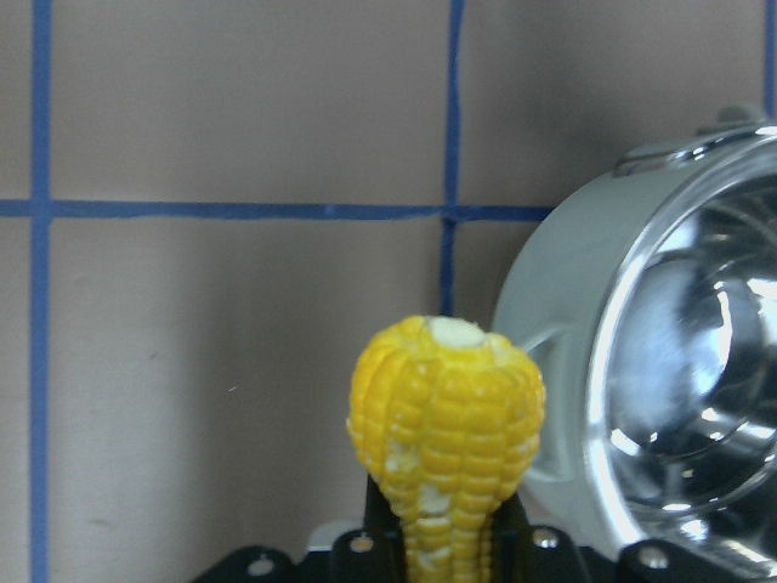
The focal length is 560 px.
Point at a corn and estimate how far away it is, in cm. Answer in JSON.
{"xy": [443, 424], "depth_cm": 12.4}
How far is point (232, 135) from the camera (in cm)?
34.3
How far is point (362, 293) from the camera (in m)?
0.362
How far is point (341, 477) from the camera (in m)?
0.365
